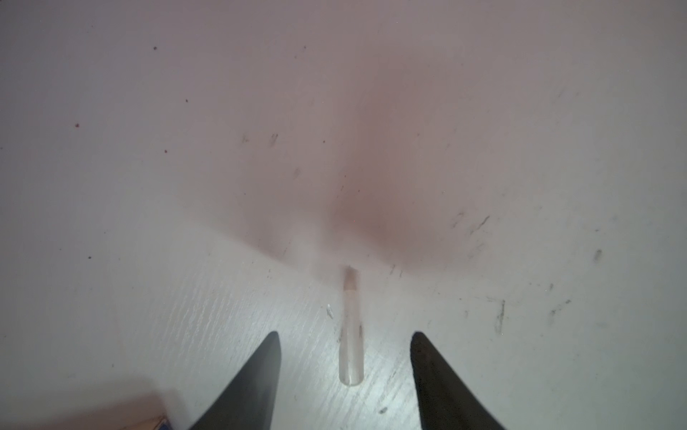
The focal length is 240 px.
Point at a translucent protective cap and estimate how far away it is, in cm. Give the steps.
Location: (348, 334)
Endpoints: (351, 267), (351, 386)
Apparent span = 386 - 267 = 119 px
Physical span ~ 6.1 cm
Distance = focal length * physical span / apparent span = 240 * 6.1 / 119 = 12.3 cm
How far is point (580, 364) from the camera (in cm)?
12.3
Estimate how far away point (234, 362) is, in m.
0.128
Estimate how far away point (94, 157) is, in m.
0.117
